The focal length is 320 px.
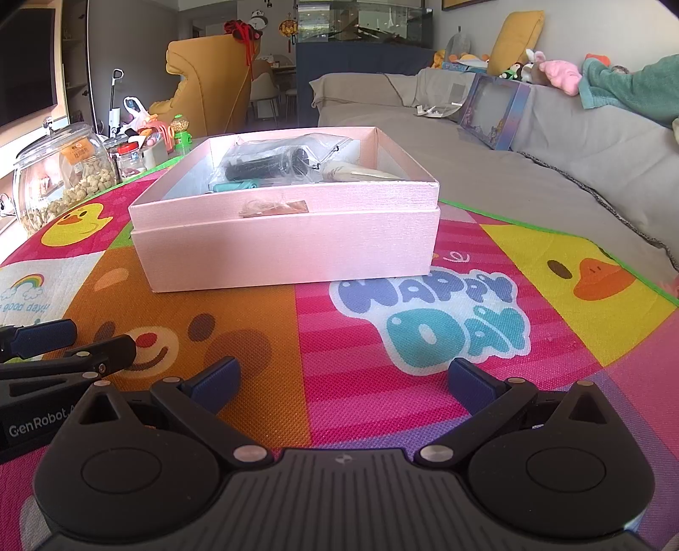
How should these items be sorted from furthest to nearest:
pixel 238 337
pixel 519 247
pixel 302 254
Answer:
1. pixel 519 247
2. pixel 302 254
3. pixel 238 337

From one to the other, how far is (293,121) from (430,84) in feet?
6.771

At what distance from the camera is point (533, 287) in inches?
9.13

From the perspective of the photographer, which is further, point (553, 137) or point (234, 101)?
point (234, 101)

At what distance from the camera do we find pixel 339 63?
1746 mm

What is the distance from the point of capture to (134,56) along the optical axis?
7.560ft

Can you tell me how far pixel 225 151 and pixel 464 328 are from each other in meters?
0.303

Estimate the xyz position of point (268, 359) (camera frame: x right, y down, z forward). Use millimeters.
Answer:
(-39, 39, 160)

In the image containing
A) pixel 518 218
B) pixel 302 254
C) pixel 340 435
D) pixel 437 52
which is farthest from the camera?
pixel 437 52

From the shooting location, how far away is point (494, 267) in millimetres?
247

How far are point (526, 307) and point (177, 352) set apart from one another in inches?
9.37

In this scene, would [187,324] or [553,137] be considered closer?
[187,324]

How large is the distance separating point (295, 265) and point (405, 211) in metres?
0.076

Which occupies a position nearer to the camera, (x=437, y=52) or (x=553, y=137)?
(x=553, y=137)

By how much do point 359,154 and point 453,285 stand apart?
0.208 metres

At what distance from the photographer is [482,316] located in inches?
7.55

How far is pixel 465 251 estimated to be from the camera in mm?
259

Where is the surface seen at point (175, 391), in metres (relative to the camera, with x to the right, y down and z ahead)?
(-0.048, 0.030, 0.077)

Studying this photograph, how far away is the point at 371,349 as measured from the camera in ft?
0.545

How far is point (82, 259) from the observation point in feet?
0.791

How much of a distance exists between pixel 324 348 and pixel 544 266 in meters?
0.230

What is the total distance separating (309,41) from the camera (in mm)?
1715

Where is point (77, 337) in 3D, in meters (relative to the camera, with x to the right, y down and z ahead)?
(-0.186, 0.037, 0.160)
